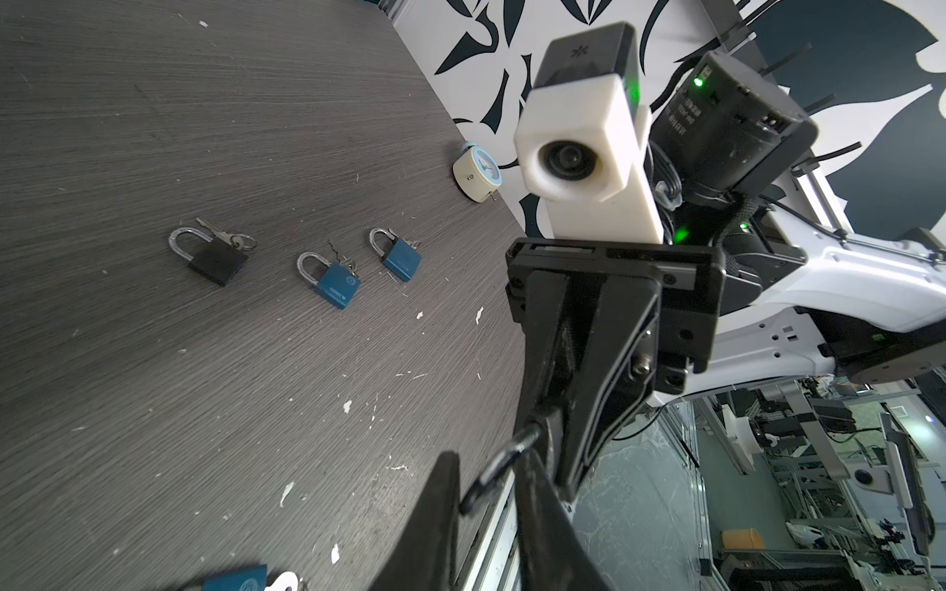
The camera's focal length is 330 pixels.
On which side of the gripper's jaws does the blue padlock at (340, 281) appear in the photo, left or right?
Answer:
left
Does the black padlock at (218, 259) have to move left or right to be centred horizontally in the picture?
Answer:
right
